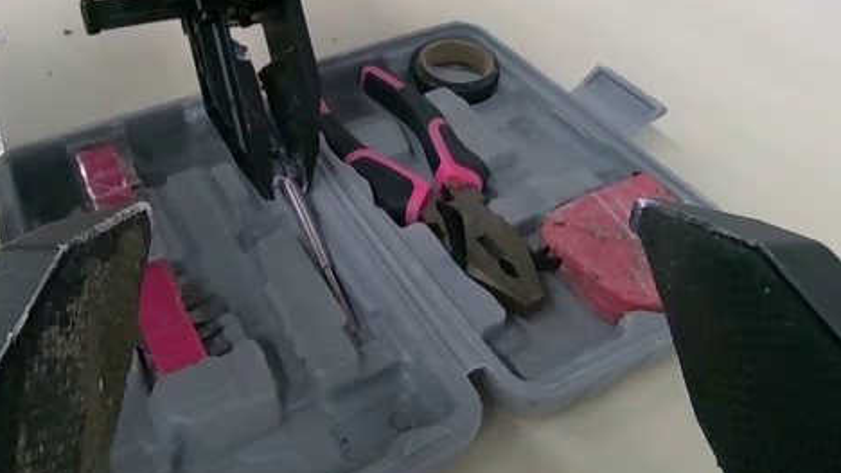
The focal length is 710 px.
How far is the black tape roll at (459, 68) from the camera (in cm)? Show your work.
True size ≈ 4.4 cm
Edge pixels: (411, 57), (499, 77)
Size in the image = sqrt((499 - 411)^2 + (77 - 57)^2) = 90 px
Distance from the camera = focal length * true size / size in the image = 710 * 4.4 / 90 = 34.7 cm
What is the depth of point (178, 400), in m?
0.21
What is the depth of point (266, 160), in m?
0.26
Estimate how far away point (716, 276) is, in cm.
8.2
